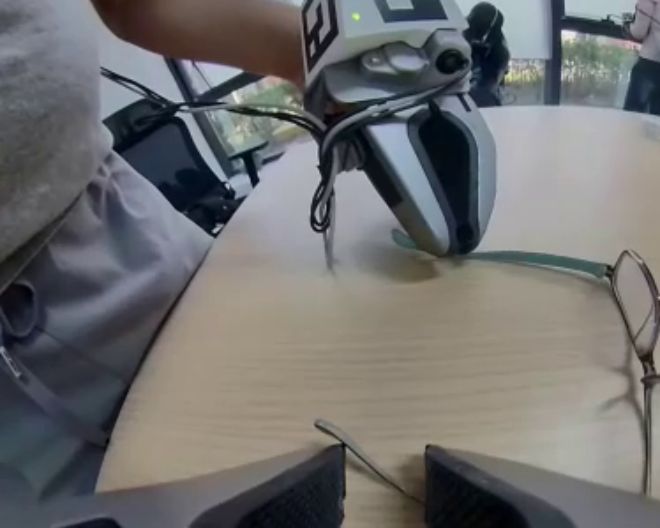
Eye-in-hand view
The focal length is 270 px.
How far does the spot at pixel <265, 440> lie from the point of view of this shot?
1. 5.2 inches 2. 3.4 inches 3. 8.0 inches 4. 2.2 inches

1. 5.2 inches

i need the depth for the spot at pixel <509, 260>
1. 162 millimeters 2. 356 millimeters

1. 162 millimeters

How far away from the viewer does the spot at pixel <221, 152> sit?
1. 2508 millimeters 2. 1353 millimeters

1. 2508 millimeters

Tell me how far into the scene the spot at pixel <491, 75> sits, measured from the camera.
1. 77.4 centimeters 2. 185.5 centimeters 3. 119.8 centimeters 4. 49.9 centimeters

3. 119.8 centimeters

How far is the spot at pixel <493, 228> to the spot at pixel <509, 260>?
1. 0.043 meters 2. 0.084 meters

1. 0.043 meters

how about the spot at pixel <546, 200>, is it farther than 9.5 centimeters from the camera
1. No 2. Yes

2. Yes

